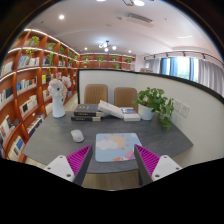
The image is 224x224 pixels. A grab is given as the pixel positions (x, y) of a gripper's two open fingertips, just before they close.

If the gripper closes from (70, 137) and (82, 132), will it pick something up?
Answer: Yes

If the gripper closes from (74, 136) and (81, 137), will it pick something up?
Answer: No

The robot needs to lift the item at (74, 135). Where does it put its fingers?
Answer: [[70, 136], [84, 137]]

